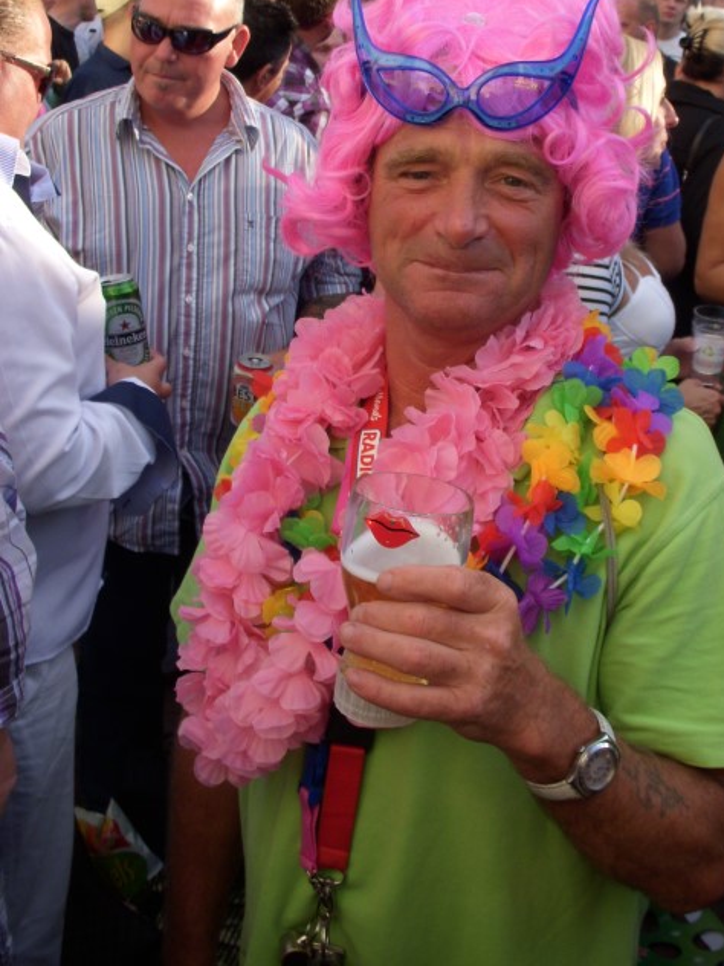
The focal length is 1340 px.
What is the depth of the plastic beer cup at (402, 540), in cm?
83.5
